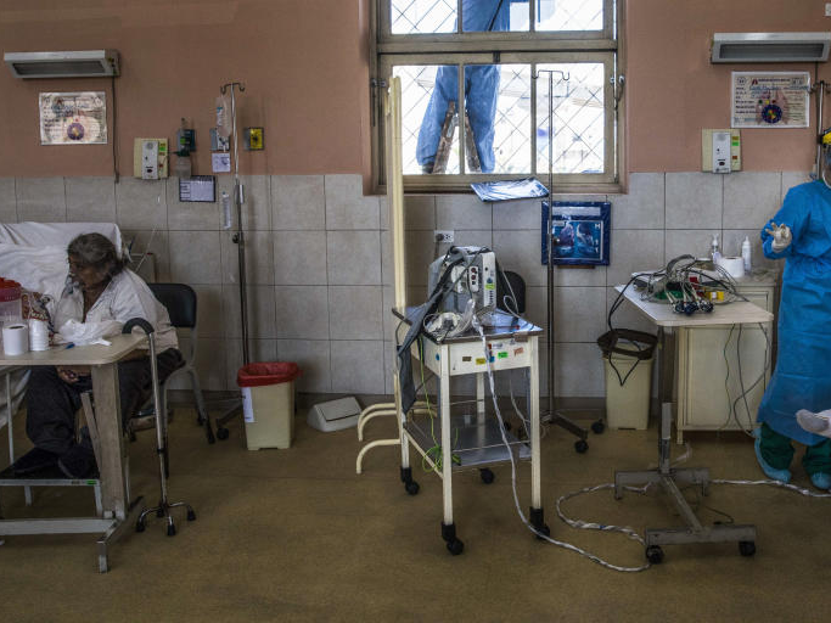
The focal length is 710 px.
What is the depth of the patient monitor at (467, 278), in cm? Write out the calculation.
Opposite edges: (428, 278), (497, 278)
True span ≈ 25.8 cm
Apparent span = 497 - 428 = 69 px
Distance = focal length × true span / apparent span = 710 × 25.8 / 69 = 265.5 cm
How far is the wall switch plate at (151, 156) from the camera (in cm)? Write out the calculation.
Opposite edges: (150, 137), (150, 180)
True span ≈ 22.8 cm
Apparent span = 180 - 137 = 43 px
Distance = focal length × true span / apparent span = 710 × 22.8 / 43 = 376.5 cm
